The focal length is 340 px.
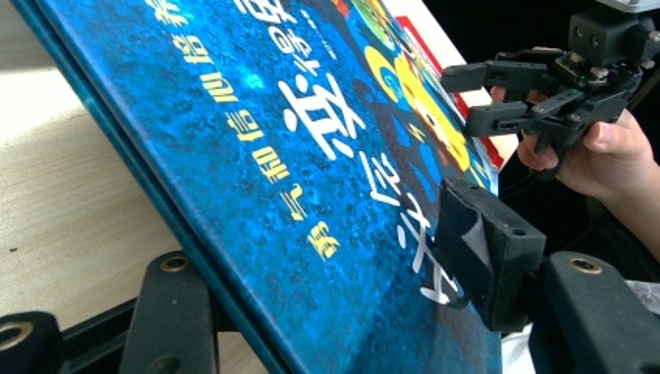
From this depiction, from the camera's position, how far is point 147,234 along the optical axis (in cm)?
14.5

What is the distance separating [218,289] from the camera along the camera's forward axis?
61mm

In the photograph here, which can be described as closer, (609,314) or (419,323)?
(609,314)

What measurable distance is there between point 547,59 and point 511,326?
1.018 feet

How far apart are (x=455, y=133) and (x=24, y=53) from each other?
249 mm

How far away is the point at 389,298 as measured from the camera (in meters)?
0.09

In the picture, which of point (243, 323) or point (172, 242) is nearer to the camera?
point (243, 323)

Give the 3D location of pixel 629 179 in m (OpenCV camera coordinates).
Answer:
(0.255, -0.005, 0.283)

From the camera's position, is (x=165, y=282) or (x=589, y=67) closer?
(x=165, y=282)

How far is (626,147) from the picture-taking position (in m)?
0.25

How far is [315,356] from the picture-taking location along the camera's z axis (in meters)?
0.06

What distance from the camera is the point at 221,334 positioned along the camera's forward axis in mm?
145

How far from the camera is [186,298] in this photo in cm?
6.0

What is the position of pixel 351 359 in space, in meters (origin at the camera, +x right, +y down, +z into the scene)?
(0.005, 0.035, 0.068)

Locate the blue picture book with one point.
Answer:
[257,156]

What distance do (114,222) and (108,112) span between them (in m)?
0.10

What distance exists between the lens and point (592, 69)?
0.26 m

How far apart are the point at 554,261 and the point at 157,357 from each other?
2.88 inches
